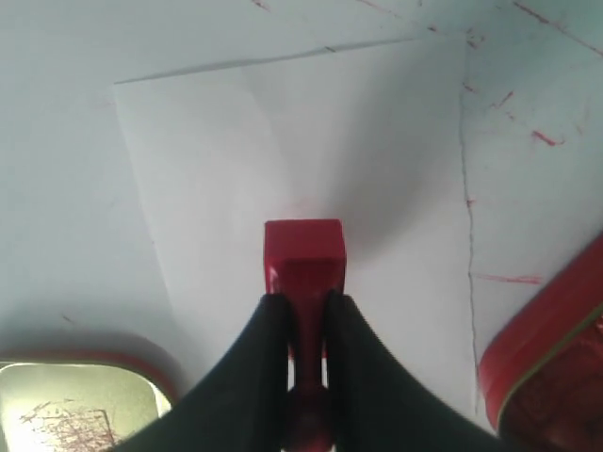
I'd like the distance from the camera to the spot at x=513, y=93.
5.4 inches
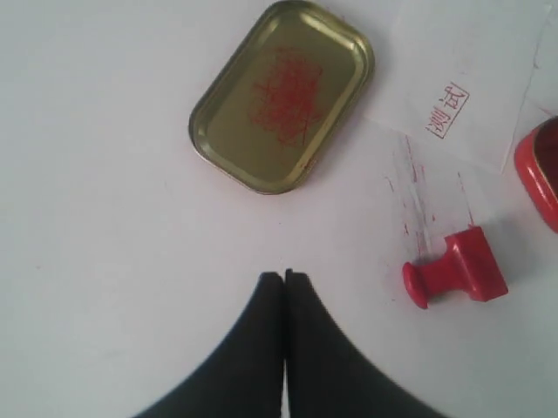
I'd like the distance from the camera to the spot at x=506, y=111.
11.8 inches
